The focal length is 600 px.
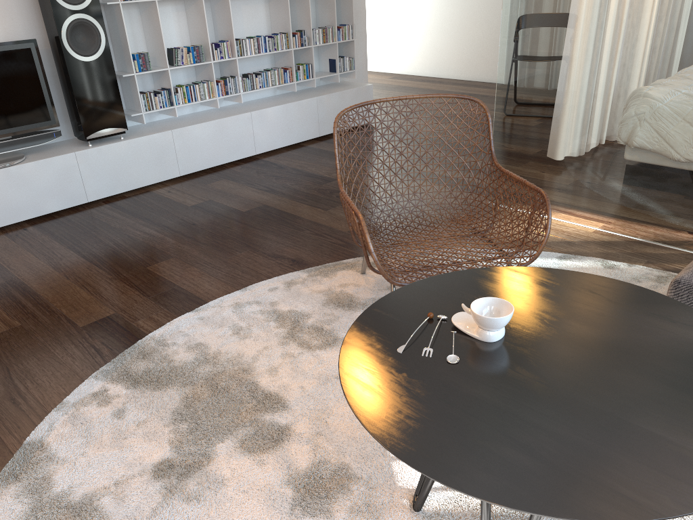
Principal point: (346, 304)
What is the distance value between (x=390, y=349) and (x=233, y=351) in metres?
1.01

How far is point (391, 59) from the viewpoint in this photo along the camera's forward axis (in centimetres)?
753

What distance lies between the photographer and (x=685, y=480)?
0.93m

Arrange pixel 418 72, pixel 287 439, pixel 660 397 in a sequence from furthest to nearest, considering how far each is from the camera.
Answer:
pixel 418 72 > pixel 287 439 > pixel 660 397

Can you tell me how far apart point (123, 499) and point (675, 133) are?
254 cm

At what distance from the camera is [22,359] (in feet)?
7.15

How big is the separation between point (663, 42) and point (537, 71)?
57 centimetres

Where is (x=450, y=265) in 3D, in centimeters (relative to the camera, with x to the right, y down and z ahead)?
(39, -15, 225)

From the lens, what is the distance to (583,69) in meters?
2.72

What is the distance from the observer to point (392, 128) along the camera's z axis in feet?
16.4

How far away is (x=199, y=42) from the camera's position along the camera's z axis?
13.4 ft

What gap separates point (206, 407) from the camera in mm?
1882

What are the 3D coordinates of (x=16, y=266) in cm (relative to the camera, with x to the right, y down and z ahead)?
(-160, -19, 291)

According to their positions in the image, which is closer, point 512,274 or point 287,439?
point 512,274

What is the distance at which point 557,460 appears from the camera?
3.20ft

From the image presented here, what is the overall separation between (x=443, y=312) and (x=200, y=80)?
11.5 ft

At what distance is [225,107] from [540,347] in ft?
12.4

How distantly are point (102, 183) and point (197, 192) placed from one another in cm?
57

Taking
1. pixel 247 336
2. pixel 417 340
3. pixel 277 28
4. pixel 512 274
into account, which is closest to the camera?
pixel 417 340

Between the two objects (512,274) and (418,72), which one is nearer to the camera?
(512,274)

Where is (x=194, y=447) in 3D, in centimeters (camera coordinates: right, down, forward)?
(-44, 41, 172)

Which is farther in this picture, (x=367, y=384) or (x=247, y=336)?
(x=247, y=336)

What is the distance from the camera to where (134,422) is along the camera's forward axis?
71.9 inches
